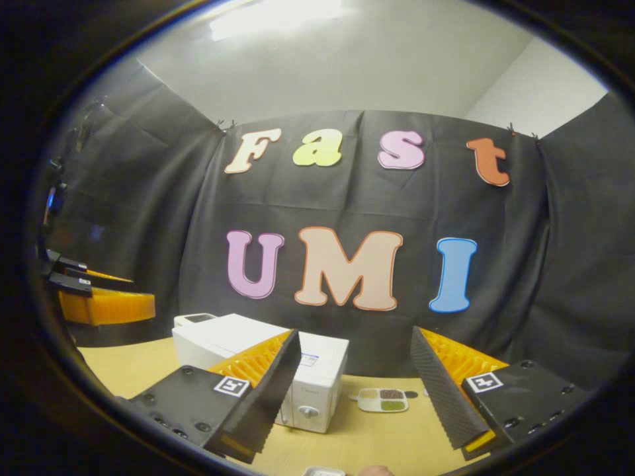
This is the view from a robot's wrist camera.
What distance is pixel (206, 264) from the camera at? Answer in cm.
Around 94.1 centimetres
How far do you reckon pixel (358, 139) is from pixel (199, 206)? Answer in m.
Around 0.876 metres
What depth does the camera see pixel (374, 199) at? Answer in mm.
Around 783 millimetres
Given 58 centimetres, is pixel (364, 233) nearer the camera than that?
Nope
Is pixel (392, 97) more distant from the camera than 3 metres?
Nope
